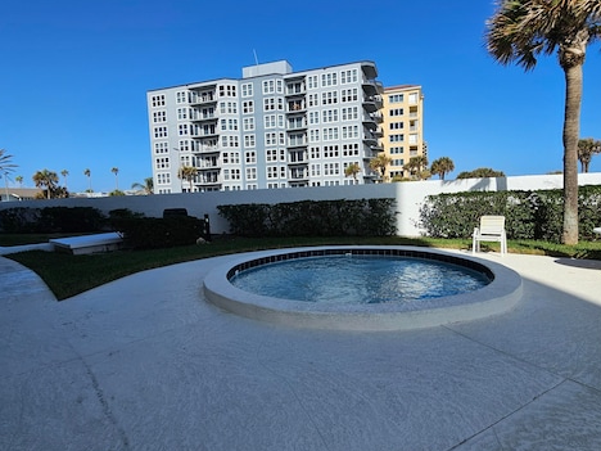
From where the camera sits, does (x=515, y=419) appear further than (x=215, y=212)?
No

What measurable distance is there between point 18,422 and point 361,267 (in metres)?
6.45

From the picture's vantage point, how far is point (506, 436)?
7.02 feet

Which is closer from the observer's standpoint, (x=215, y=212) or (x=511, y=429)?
(x=511, y=429)

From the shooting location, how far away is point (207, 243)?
12112 millimetres

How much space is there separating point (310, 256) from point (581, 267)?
5.77m

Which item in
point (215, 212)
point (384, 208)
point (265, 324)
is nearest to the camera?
point (265, 324)

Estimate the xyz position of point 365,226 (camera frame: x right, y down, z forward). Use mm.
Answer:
(2420, 61, 13340)

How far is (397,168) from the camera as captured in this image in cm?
6663

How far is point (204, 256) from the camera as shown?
962 centimetres

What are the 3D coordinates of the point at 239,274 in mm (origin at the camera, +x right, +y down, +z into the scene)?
(-1295, 1049, 7676)

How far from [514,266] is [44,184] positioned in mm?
83478

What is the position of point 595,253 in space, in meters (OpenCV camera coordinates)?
(6.46, 0.62, 7.73)

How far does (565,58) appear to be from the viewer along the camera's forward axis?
351 inches

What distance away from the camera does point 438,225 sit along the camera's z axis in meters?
12.3

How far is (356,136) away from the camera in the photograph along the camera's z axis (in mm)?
46950

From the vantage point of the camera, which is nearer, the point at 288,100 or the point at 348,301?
the point at 348,301

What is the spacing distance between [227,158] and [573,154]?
4716cm

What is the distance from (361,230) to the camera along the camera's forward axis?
1343 centimetres

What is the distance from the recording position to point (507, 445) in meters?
2.06

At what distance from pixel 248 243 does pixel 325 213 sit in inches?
135

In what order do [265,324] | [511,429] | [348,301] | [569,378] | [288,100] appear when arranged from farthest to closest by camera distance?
[288,100], [348,301], [265,324], [569,378], [511,429]

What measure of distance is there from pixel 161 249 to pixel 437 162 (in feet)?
180
